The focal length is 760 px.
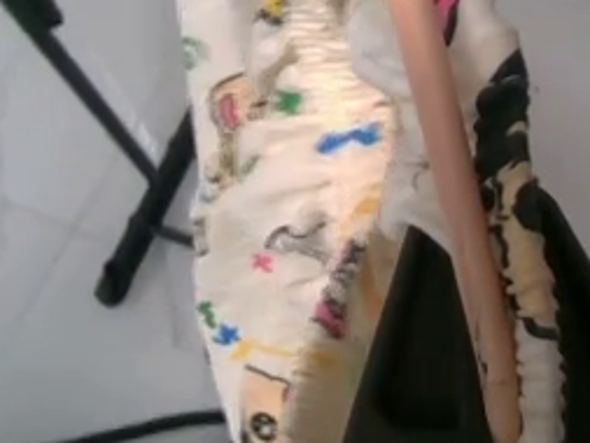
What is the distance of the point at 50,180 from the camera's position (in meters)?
1.30

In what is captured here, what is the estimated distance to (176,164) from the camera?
4.120 ft

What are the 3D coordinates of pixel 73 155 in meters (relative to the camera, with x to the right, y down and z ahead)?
(-0.359, -0.111, 1.312)

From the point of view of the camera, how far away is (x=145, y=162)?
3.822ft

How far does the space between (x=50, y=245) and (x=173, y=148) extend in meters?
0.25

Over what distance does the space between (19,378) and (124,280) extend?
0.680ft

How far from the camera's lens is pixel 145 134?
4.295 feet

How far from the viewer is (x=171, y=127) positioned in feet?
4.29

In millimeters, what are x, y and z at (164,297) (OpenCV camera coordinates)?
(-197, 117, 1215)

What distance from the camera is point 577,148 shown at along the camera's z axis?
1198 mm

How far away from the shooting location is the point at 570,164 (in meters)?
1.19

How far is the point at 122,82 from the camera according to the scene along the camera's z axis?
134.7cm

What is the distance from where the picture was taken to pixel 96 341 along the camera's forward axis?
1205 mm

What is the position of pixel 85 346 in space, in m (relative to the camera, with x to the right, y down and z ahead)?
(-0.312, 0.189, 1.206)
